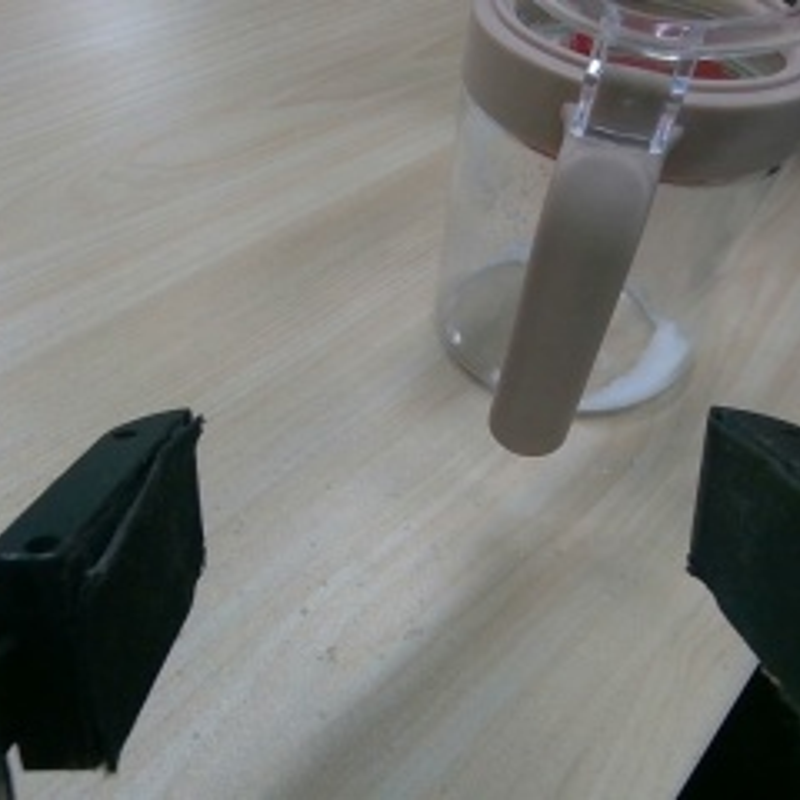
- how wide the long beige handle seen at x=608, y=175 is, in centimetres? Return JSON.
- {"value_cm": 1.7}
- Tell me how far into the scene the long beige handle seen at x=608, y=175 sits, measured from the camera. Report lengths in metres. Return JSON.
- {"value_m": 0.122}
